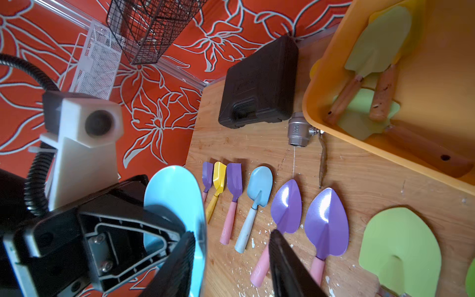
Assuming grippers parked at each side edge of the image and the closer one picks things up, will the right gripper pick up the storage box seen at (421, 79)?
Yes.
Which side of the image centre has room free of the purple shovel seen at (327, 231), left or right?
Left.
